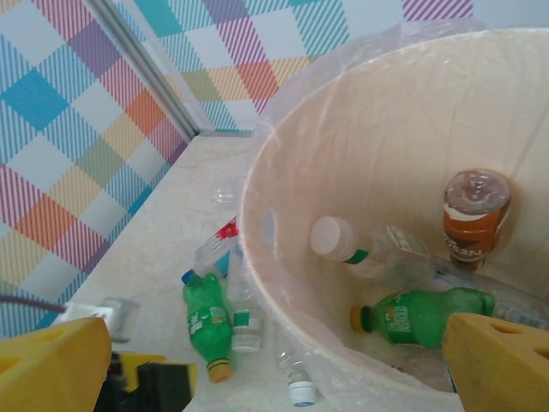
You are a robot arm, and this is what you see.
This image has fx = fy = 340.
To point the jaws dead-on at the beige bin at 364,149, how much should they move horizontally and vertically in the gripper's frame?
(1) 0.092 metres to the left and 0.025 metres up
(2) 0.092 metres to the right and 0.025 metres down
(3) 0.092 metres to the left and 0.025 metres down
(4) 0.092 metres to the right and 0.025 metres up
2
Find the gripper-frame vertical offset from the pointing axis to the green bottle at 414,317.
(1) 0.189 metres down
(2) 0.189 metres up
1
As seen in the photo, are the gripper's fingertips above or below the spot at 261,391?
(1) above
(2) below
1
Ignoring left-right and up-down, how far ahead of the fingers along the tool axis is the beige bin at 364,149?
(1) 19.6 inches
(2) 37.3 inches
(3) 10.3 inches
3
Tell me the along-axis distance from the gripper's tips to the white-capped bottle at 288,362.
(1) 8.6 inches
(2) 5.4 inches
1
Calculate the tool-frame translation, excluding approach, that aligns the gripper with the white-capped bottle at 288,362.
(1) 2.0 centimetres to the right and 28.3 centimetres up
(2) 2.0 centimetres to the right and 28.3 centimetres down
2
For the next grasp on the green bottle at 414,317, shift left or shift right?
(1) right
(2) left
1
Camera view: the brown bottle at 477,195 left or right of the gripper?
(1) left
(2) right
2
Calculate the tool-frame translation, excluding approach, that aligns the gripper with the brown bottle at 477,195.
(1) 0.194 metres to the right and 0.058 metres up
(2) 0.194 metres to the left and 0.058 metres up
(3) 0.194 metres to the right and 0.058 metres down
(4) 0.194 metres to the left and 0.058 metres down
3
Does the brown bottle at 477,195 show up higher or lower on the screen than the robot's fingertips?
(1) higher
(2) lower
1
